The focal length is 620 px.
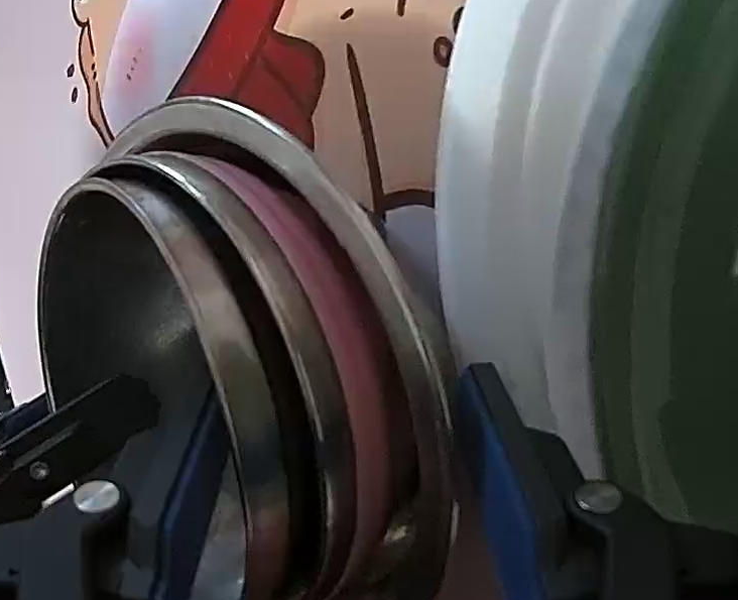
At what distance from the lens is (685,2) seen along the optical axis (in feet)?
0.268

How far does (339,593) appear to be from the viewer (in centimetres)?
13.3

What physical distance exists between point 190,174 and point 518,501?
0.293 feet

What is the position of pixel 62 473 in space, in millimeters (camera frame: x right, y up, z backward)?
(-82, -49, -148)

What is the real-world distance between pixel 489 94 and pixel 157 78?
6.31 inches

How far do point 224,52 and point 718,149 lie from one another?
0.532 feet

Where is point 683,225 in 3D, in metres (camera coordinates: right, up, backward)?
(0.059, 0.012, -0.105)

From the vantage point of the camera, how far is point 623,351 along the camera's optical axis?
111 mm

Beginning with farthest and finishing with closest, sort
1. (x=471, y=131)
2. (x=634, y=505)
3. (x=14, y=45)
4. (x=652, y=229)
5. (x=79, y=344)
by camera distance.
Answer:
1. (x=14, y=45)
2. (x=79, y=344)
3. (x=471, y=131)
4. (x=652, y=229)
5. (x=634, y=505)

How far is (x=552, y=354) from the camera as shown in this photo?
11.9 centimetres

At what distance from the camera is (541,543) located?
0.256 feet

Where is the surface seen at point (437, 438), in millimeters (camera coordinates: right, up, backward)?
(13, -27, -119)

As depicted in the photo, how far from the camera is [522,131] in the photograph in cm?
11.5

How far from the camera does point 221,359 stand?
0.109 metres

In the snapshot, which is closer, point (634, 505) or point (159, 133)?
point (634, 505)

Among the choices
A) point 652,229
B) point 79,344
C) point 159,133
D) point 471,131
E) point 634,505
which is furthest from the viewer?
point 79,344

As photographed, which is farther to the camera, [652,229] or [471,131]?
[471,131]

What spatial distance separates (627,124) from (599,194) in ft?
0.045

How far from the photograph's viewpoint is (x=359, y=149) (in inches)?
6.58

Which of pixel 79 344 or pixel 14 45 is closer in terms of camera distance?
pixel 79 344

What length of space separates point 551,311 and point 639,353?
0.065 ft

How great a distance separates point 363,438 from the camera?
0.117m
